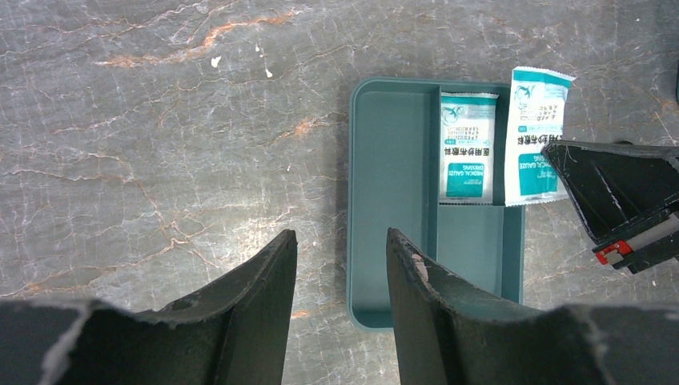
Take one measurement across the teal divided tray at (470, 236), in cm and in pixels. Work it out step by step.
Actual size: about 14.5 cm
Edge pixels: (348, 203), (502, 205)
Apparent size = sqrt((502 - 348)^2 + (205 - 203)^2) = 154 px
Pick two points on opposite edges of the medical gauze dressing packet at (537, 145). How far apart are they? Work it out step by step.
Actual size: about 9.9 cm
Edge pixels: (534, 202), (542, 69)
Apparent size = sqrt((542 - 534)^2 + (202 - 69)^2) = 133 px
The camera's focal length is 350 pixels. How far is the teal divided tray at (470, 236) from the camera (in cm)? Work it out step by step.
Distance from the camera = focal length * actual size / apparent size = 350 * 14.5 / 154 = 33.0 cm
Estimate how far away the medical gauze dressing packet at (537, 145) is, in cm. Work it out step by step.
Distance from the camera = focal length * actual size / apparent size = 350 * 9.9 / 133 = 26.1 cm
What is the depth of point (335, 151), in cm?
31.5
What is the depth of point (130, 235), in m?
0.30
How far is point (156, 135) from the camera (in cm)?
30.2
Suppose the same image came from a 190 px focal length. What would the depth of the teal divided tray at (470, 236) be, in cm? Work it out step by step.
Distance from the camera = focal length * actual size / apparent size = 190 * 14.5 / 154 = 17.9 cm
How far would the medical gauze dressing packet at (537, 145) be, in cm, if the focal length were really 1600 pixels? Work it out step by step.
Distance from the camera = focal length * actual size / apparent size = 1600 * 9.9 / 133 = 119.1 cm
